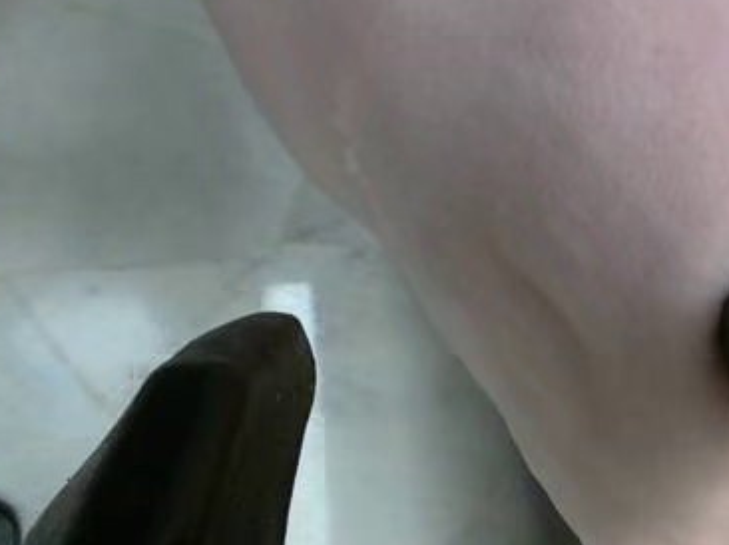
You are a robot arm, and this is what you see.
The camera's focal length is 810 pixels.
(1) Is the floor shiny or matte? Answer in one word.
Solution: Shiny
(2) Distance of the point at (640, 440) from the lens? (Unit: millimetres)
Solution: 104
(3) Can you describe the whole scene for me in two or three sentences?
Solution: A large, smooth, pinkish-beige surface, possibly skin or fabric, fills much of the right side of the view. At the lower left, a dark, rounded-tipped object, possibly a gripper finger, points upward. Behind them is a pale grey, shiny floor with faint lines and bright reflections.
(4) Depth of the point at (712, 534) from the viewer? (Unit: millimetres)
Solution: 107
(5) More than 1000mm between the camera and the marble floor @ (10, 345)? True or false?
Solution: False
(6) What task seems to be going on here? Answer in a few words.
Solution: Unclear; no obvious task visible
